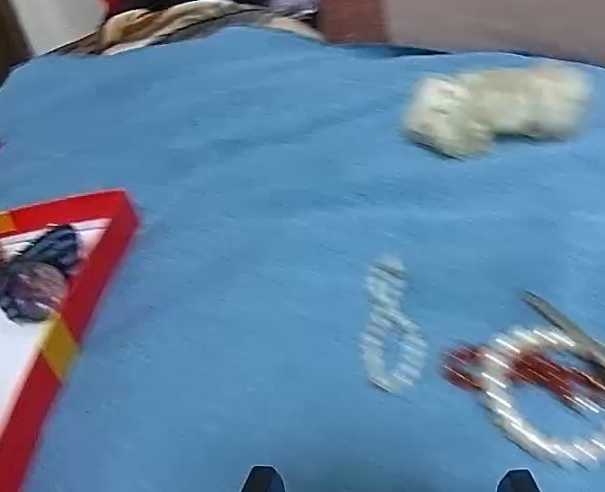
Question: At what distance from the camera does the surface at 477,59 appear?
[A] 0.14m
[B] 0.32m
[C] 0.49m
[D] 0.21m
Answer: [C] 0.49m

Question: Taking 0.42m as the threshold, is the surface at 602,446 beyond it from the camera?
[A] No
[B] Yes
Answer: [A] No

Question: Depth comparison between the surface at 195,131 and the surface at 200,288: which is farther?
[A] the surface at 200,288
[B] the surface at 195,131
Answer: [B] the surface at 195,131

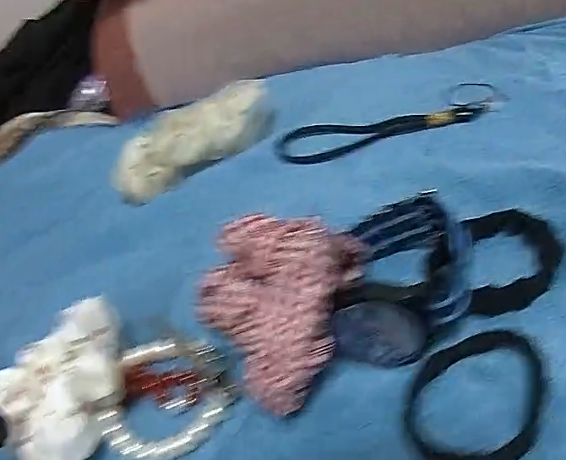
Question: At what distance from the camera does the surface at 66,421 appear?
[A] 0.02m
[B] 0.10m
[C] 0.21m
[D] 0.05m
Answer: [C] 0.21m

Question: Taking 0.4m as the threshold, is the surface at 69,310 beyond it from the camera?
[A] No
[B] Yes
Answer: [A] No

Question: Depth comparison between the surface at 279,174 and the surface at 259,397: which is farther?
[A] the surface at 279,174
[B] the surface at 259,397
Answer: [A] the surface at 279,174

